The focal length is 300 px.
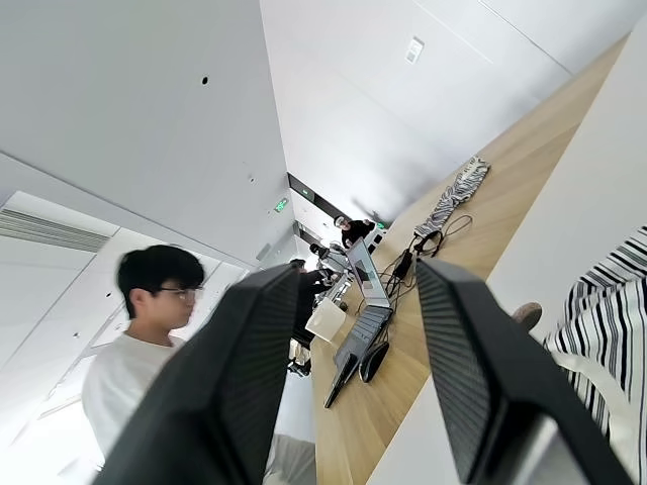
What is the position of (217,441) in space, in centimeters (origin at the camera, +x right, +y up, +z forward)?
(-2.1, -3.3, 5.5)

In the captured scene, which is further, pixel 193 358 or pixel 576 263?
pixel 576 263

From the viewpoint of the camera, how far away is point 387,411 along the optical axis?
0.572m

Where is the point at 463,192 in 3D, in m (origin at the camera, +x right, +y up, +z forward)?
(0.408, 0.210, 0.973)

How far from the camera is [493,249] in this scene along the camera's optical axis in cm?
59.7

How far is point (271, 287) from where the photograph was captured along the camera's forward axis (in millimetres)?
79

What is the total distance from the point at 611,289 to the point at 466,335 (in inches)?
13.90

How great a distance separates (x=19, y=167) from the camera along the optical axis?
1.154 metres

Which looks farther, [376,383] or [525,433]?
[376,383]

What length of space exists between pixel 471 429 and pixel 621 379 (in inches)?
11.13

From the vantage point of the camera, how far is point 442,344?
0.254 feet

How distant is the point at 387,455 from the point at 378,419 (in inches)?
5.02

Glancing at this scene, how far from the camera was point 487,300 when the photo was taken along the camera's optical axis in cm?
7.1

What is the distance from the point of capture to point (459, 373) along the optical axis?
0.068 metres

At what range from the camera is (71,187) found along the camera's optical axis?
1.367 metres

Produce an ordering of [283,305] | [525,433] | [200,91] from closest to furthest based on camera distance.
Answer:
[525,433] → [283,305] → [200,91]

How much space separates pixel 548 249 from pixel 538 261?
0.074 ft

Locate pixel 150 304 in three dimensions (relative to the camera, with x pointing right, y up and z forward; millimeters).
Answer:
(-546, -136, 903)

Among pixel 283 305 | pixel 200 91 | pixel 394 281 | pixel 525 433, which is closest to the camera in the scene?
pixel 525 433

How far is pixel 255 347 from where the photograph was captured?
0.227 ft

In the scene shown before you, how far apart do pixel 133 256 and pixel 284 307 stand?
3.355ft

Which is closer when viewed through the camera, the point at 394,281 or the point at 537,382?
the point at 537,382

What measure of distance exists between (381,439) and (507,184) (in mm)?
637
